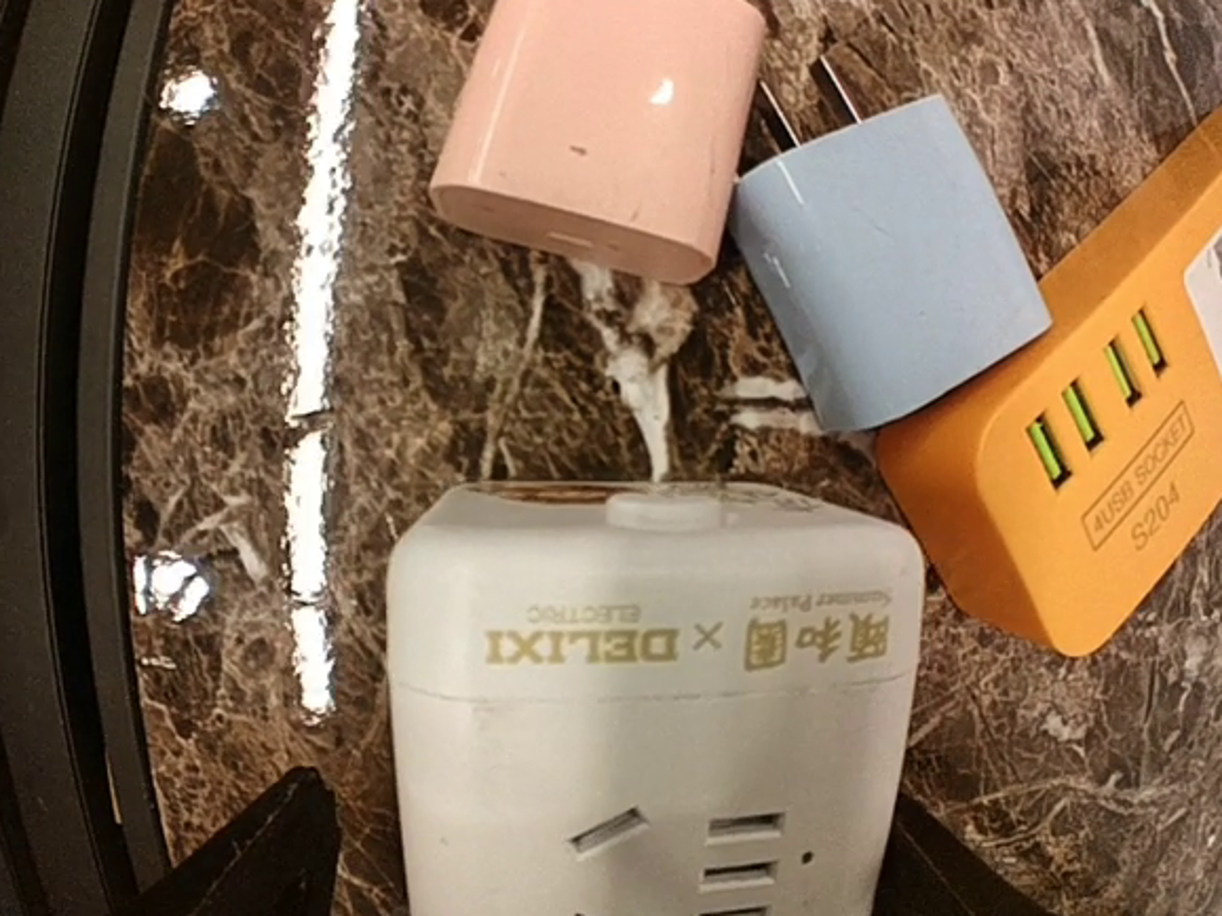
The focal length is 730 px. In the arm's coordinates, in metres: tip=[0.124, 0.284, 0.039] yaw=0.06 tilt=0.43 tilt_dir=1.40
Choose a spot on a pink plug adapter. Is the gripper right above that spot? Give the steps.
Pink plug adapter: pixel (594, 140)
Where the gripper would land: (588, 814)
Gap right in the picture ≈ 0.002 m
Gap up in the picture ≈ 0.092 m
Picture right, in the arm's axes = (cos(yaw), sin(yaw)) = (cos(0.06), sin(0.06)) = (0.998, 0.060)
Picture up, in the arm's axes = (-sin(yaw), cos(yaw)) = (-0.060, 0.998)
Move = gap right × picture right + gap up × picture up = 0.002 × (0.998, 0.060) + 0.092 × (-0.060, 0.998) = (-0.004, 0.092) m
Goal = tip + move = (0.124, 0.284) + (-0.004, 0.092) = (0.120, 0.376) m
Distance to move = √((-0.004)² + 0.092²) = 0.092 m
Lined up (within 0.02 m)? 0.092 ≥ 0.02, so no
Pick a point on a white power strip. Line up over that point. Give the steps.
White power strip: pixel (651, 682)
Where the gripper would land: (588, 814)
Gap right in the picture ≈ 0.003 m
Gap up in the picture ≈ 0.031 m
Picture right, in the arm's axes = (cos(yaw), sin(yaw)) = (cos(0.06), sin(0.06)) = (0.998, 0.060)
Picture up, in the arm's axes = (-sin(yaw), cos(yaw)) = (-0.060, 0.998)
Move = gap right × picture right + gap up × picture up = 0.003 × (0.998, 0.060) + 0.031 × (-0.060, 0.998) = (0.001, 0.031) m
Goal = tip + move = (0.124, 0.284) + (0.001, 0.031) = (0.125, 0.315) m
Distance to move = √(0.001² + 0.031²) = 0.031 m
Lined up already (within 0.02 m)? 0.031 ≥ 0.02, so no
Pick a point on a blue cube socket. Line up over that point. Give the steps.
Blue cube socket: pixel (874, 235)
Where the gripper would land: (588, 814)
Gap right in the picture ≈ 0.042 m
Gap up in the picture ≈ 0.082 m
Picture right, in the arm's axes = (cos(yaw), sin(yaw)) = (cos(0.06), sin(0.06)) = (0.998, 0.060)
Picture up, in the arm's axes = (-sin(yaw), cos(yaw)) = (-0.060, 0.998)
Move = gap right × picture right + gap up × picture up = 0.042 × (0.998, 0.060) + 0.082 × (-0.060, 0.998) = (0.037, 0.084) m
Goal = tip + move = (0.124, 0.284) + (0.037, 0.084) = (0.161, 0.368) m
Distance to move = √(0.037² + 0.084²) = 0.092 m
Lined up already (within 0.02 m)? 0.092 ≥ 0.02, so no
